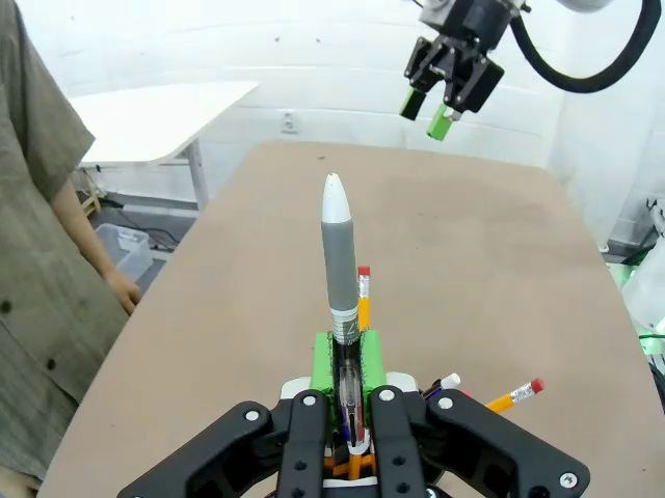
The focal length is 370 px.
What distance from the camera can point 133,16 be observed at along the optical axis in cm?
122.3

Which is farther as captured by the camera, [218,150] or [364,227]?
[218,150]

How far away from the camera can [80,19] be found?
3.974ft

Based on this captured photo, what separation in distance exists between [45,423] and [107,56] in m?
1.75

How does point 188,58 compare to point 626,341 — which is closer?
point 626,341

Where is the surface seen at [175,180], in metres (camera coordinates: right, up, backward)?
(-0.893, 0.477, -1.864)

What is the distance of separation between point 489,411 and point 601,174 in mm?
1799

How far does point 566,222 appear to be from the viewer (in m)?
0.52

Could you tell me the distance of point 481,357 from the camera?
33.8 cm

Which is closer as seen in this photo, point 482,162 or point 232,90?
point 482,162

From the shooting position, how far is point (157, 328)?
34.9 cm

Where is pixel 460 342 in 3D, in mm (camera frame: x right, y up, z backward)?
(119, -74, -351)

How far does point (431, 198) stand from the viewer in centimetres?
54.1

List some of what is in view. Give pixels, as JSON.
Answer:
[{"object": "silver-grey pen", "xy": [342, 272]}]

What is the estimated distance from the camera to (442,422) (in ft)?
0.31

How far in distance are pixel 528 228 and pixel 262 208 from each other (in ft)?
1.25

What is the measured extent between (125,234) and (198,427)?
1.62m

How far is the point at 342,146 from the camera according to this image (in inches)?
26.21
